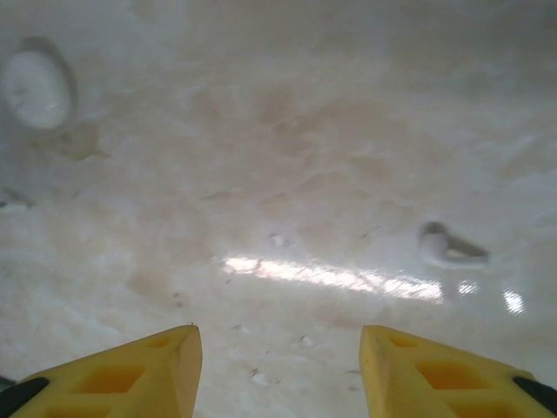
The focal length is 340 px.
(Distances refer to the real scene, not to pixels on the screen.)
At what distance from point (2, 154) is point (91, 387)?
302 mm

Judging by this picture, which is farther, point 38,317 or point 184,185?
point 38,317

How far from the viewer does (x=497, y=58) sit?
14.5 centimetres

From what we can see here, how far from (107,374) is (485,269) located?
17.4cm

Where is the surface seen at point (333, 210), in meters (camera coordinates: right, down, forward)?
(0.031, -0.001, 0.193)

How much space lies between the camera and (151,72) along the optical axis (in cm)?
20.7

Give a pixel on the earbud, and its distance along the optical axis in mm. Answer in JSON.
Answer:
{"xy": [434, 249], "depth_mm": 179}

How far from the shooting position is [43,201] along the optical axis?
0.282 metres

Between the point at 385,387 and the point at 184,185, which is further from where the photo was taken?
the point at 184,185

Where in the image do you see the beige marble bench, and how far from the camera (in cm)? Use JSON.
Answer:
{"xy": [287, 131], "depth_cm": 18.8}

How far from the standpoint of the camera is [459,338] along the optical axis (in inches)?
7.43

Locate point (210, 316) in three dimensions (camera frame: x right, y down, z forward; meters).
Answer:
(-0.051, 0.077, 0.253)

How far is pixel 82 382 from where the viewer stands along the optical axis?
0.064m

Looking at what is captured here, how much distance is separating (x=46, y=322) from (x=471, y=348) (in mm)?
372

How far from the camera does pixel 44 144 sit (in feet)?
0.855

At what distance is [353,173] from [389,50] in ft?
0.201

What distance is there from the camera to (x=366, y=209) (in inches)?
7.31

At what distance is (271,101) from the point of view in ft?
0.611

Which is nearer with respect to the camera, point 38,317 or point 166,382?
point 166,382
